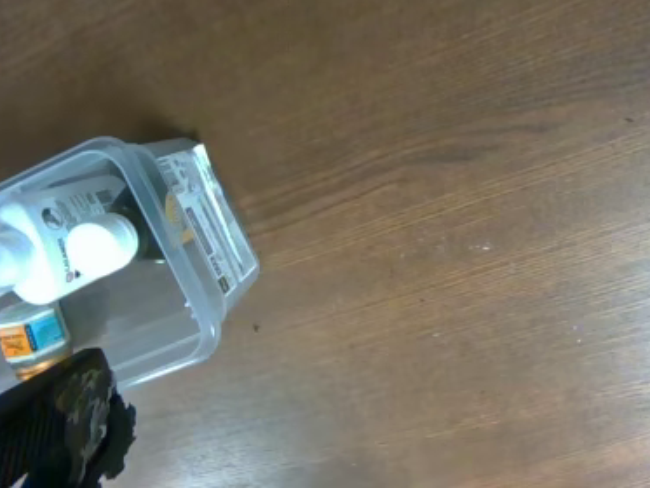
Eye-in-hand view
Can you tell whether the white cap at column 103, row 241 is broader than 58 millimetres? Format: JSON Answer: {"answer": false}
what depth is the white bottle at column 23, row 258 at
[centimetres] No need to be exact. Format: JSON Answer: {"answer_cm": 30}
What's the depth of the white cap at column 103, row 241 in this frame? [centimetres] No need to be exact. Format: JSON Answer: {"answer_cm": 29}
